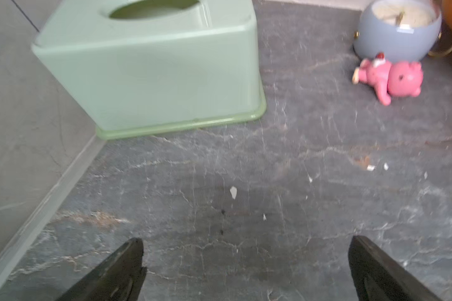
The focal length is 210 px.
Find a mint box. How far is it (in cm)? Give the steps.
Location: (155, 58)
Edges: (46, 68), (257, 41)
Span in pixels = √((257 - 46)² + (68 - 41)²) = 213 px
True span ≈ 17.1 cm
Depth = focal length × true span / span in pixels = 210 × 17.1 / 213 = 16.9 cm
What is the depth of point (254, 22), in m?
0.167
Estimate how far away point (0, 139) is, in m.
0.197
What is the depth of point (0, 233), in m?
0.194
